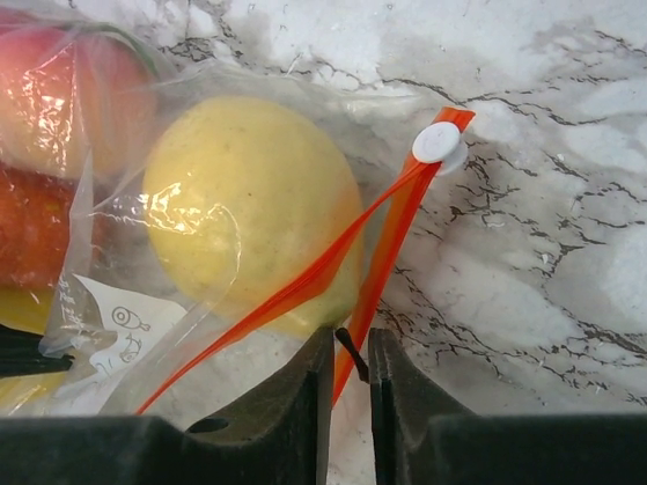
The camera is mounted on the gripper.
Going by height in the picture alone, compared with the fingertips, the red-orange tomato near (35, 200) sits higher.
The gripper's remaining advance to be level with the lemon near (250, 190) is 2.4 cm.
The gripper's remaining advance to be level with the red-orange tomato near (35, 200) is 7.6 cm.
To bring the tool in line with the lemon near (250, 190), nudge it left.
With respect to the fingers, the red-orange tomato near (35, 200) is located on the left.
